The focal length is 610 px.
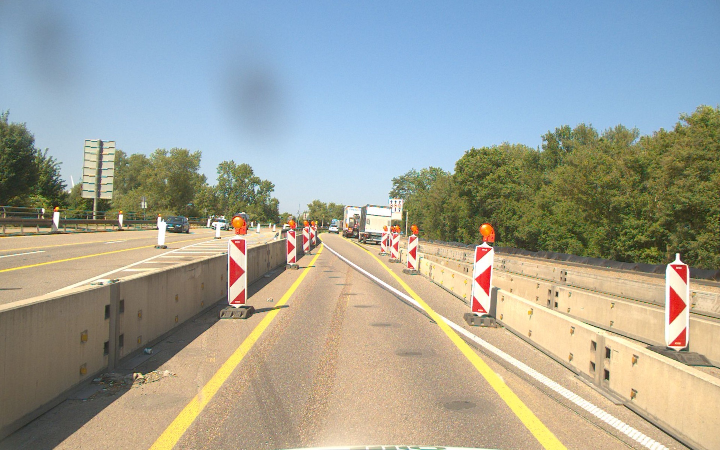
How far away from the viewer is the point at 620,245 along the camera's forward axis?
3605cm

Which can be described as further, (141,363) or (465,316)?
(465,316)

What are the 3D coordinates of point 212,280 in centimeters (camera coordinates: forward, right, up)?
(1031, -262, -96)

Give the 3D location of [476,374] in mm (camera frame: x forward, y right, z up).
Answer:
(6129, 1118, -1476)

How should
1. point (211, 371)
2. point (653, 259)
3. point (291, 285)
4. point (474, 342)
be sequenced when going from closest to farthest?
point (211, 371)
point (474, 342)
point (291, 285)
point (653, 259)

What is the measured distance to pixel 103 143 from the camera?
56.3 metres

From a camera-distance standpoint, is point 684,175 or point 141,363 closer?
point 141,363

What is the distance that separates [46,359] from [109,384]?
99 centimetres

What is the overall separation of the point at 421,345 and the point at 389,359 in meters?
0.83

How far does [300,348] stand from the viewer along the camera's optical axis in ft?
24.0

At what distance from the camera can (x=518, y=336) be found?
8620 mm

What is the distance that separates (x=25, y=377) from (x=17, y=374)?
6 centimetres

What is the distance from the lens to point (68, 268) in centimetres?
1661

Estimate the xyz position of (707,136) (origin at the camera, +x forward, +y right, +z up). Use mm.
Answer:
(31604, 17826, 4224)

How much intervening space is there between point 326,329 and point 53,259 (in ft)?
45.4

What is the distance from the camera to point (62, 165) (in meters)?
52.6

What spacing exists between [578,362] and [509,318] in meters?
2.67

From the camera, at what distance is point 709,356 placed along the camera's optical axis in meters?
7.59

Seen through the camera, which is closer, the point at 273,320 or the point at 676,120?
the point at 273,320

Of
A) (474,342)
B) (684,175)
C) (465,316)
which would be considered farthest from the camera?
(684,175)

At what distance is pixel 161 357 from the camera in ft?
22.5

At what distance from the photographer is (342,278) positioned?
1640 centimetres

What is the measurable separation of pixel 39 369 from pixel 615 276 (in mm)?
16060
